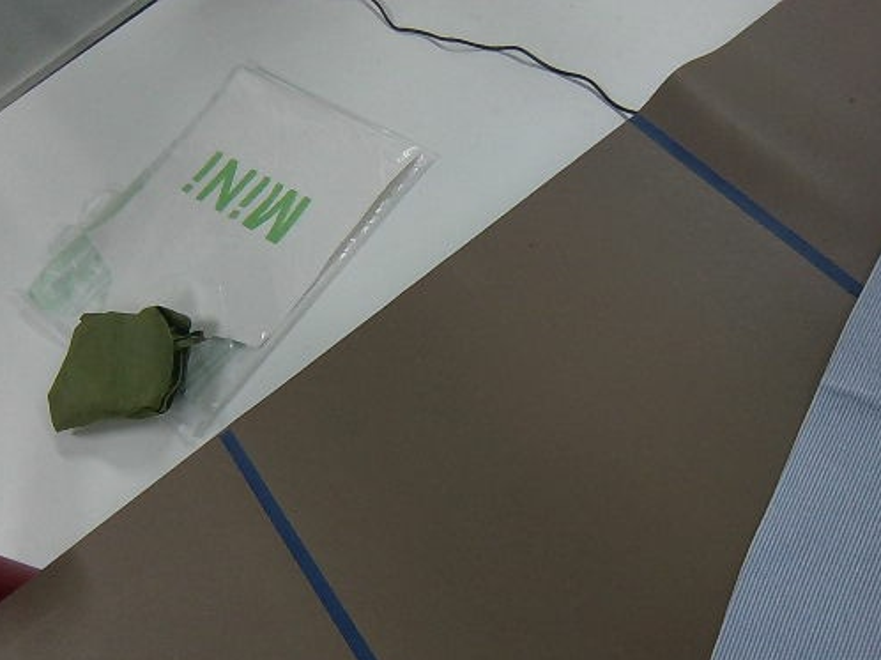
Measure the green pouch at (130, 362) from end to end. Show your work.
Actual size ≈ 12.5 cm
Edge pixels: (56, 375), (187, 353)
Size in pixels = sqrt((187 - 56)^2 + (375 - 353)^2) = 133 px
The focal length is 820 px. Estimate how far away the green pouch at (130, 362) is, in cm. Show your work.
Distance from the camera = focal length * actual size / size in pixels = 820 * 12.5 / 133 = 77.1 cm
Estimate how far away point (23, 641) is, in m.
0.570
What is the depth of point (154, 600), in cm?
56.3
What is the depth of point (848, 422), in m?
0.515
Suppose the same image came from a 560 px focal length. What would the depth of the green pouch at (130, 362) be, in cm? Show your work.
Distance from the camera = focal length * actual size / size in pixels = 560 * 12.5 / 133 = 52.6 cm
